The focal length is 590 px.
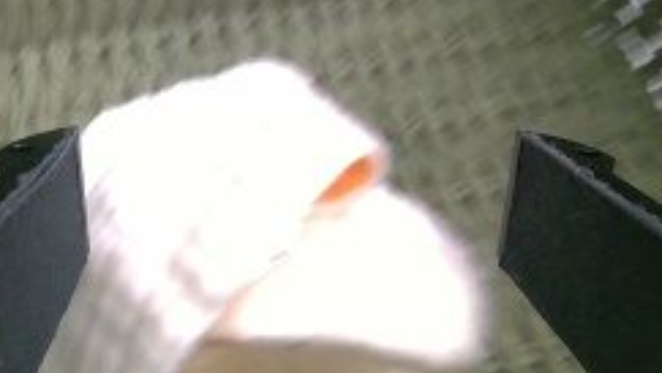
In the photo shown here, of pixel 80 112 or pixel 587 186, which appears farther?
pixel 80 112

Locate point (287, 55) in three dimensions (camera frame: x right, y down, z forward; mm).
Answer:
(-15, -45, 200)

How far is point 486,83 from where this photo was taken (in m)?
0.206

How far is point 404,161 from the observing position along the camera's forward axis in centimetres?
19.0

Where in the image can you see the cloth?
(246,219)

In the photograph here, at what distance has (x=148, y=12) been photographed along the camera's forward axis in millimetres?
201

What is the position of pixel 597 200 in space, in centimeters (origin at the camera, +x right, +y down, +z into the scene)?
(3.5, 0.2, 8.5)

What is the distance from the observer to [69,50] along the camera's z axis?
191 mm

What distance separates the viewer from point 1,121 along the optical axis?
0.178 meters

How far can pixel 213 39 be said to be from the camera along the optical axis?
0.200 meters

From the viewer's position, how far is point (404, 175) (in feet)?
0.618

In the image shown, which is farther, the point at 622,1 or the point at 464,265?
the point at 622,1

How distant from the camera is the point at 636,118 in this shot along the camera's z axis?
0.209 m

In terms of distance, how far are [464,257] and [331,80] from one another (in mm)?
69

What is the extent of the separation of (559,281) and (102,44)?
0.533ft

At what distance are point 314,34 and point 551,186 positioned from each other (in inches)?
5.04

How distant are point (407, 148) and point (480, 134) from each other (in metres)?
0.025

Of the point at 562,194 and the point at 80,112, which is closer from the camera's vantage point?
the point at 562,194
